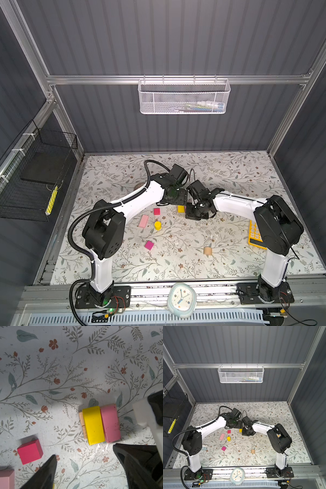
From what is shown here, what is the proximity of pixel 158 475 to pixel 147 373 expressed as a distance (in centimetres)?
18.1

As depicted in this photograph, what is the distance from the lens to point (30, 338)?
6.59 inches

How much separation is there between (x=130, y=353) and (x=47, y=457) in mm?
259

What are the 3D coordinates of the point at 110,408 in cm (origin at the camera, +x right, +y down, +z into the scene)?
(5.3, 0.1, 15.9)

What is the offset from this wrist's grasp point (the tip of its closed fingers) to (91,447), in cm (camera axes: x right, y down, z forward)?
(1.3, 2.7, 9.8)

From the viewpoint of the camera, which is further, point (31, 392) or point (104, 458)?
point (104, 458)

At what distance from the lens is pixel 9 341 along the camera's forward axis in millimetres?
165

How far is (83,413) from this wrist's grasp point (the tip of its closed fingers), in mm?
75

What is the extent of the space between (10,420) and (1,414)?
0.017m

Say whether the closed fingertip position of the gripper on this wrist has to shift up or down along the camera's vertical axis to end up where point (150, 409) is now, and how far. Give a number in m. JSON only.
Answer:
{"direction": "up", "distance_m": 0.049}

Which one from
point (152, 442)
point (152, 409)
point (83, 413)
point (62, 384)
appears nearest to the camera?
point (152, 409)

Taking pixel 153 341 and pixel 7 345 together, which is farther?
pixel 153 341

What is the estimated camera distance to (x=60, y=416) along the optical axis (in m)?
0.182

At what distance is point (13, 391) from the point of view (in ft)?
0.563

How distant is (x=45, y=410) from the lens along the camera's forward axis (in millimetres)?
178

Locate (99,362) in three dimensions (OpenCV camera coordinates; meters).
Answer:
(0.037, -0.083, 0.180)

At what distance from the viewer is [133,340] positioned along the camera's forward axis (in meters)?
0.182

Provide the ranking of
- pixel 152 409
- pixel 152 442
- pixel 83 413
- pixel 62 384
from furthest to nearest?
1. pixel 152 442
2. pixel 62 384
3. pixel 83 413
4. pixel 152 409

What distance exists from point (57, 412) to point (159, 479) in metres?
0.170

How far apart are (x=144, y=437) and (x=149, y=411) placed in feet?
0.502

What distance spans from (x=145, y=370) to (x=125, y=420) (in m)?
0.111

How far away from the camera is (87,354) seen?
0.177 meters

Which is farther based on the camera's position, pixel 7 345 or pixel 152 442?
pixel 152 442

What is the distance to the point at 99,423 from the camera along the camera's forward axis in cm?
15.9

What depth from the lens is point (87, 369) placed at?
17.9 centimetres

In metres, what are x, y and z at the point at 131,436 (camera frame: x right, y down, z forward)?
(0.113, 0.062, 0.198)

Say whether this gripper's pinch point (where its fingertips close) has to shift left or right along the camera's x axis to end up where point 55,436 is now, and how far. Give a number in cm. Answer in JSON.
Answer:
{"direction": "left", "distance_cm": 5.9}
